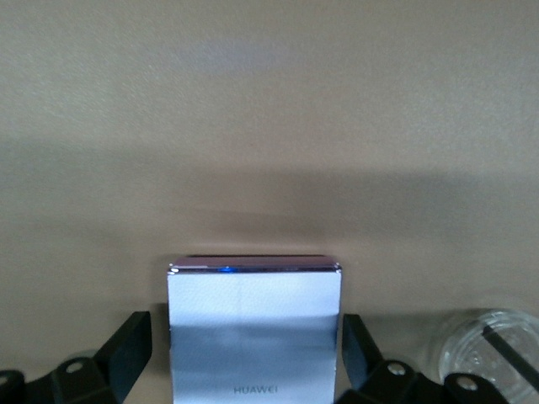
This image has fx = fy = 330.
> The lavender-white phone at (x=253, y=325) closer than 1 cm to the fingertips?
No.
